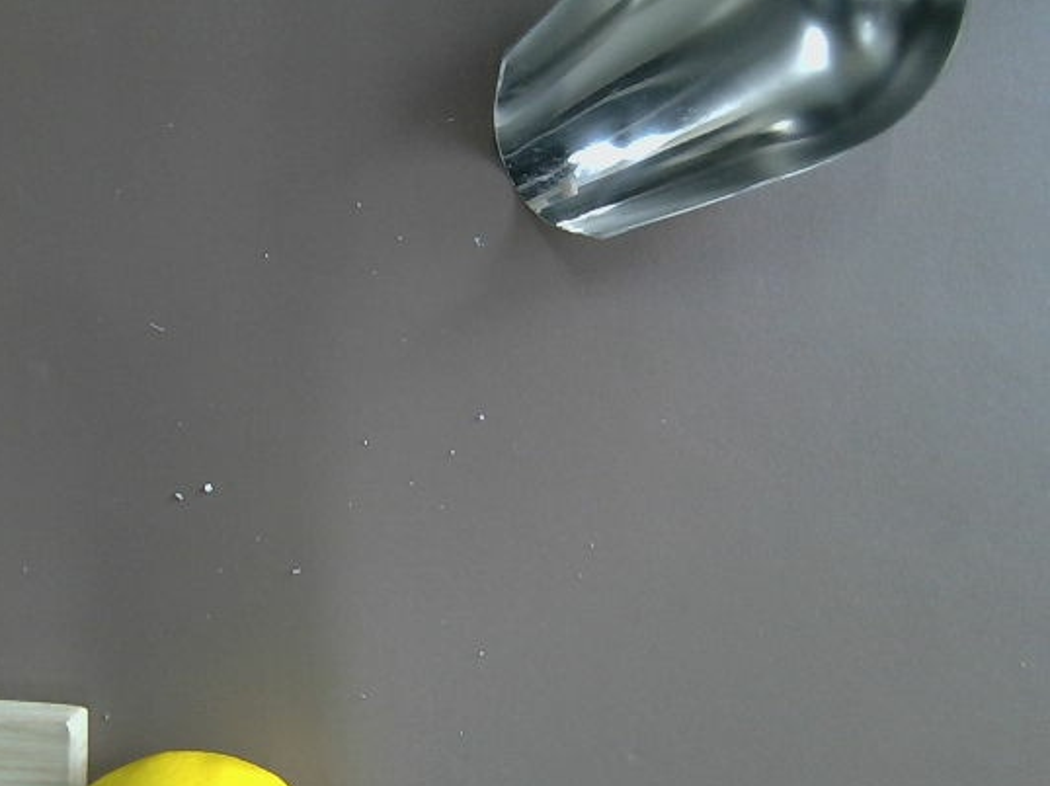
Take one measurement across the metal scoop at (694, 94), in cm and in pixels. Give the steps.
Physical span ≈ 13.5 cm
Edges: (496, 94), (922, 94)
Span in the image = 922 − 496 = 426 px
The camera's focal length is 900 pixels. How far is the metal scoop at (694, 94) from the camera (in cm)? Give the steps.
Depth = focal length × physical span / span in the image = 900 × 13.5 / 426 = 28.5 cm
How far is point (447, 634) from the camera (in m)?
0.338
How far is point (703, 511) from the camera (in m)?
0.333
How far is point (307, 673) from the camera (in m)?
0.340
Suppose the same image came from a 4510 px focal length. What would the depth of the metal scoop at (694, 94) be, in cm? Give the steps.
Depth = focal length × physical span / span in the image = 4510 × 13.5 / 426 = 142.9 cm
